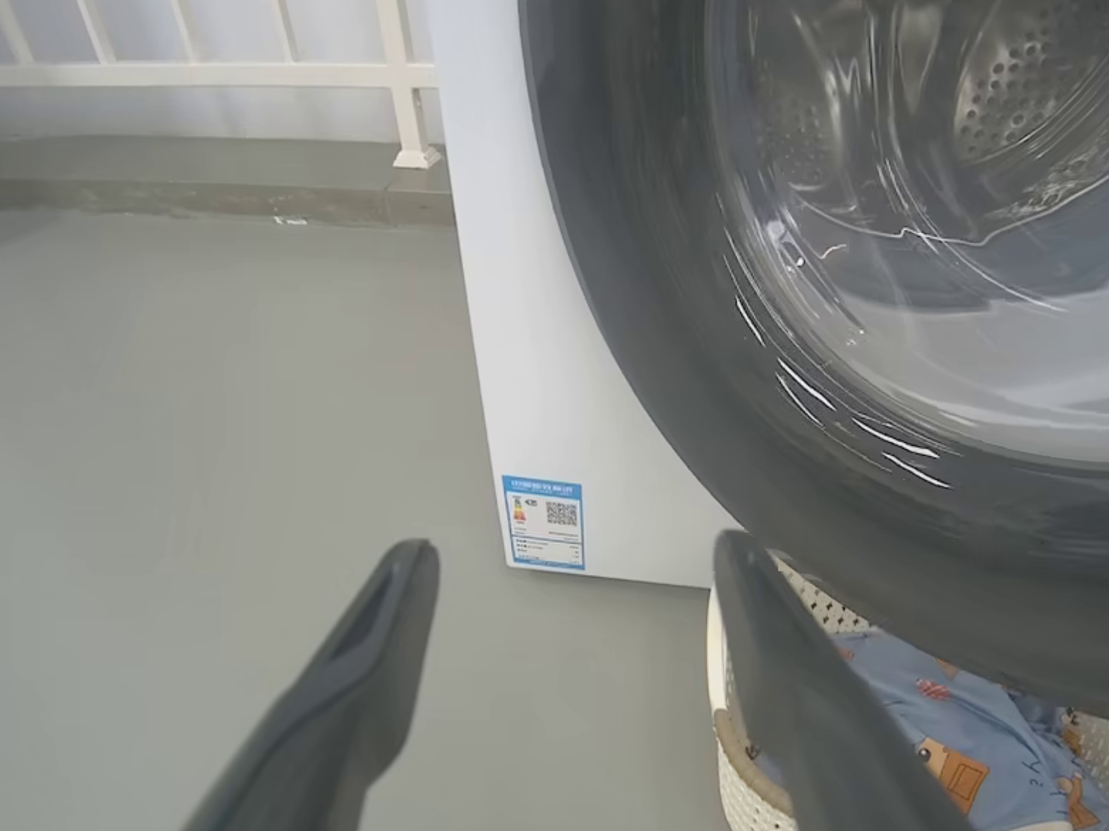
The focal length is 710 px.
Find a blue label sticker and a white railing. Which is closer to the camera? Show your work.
Blue label sticker: pixel (543, 522), depth ≈ 59.1 cm
White railing: pixel (156, 75), depth ≈ 119.9 cm
Depths: 59.1 < 119.9
Closer to the camera: blue label sticker
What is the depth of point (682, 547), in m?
0.581
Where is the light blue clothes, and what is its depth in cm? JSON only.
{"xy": [966, 745], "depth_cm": 43.3}
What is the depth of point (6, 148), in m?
1.359
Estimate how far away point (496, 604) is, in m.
0.626
